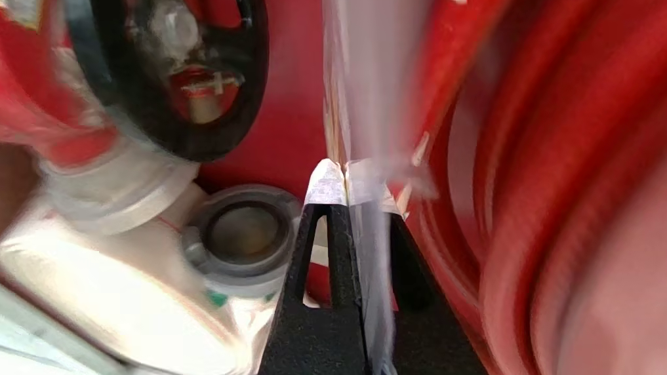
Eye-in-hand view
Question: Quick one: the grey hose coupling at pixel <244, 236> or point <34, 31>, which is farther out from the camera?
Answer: The grey hose coupling at pixel <244, 236>

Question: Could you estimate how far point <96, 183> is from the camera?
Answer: 23.7 cm

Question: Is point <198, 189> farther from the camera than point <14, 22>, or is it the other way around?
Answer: Point <198, 189>

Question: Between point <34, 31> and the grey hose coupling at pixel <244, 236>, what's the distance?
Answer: 21.5 cm

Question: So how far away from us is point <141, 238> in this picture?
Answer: 31.8 cm

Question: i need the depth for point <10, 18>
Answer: 16.0 cm

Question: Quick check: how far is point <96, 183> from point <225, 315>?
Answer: 17.3 cm

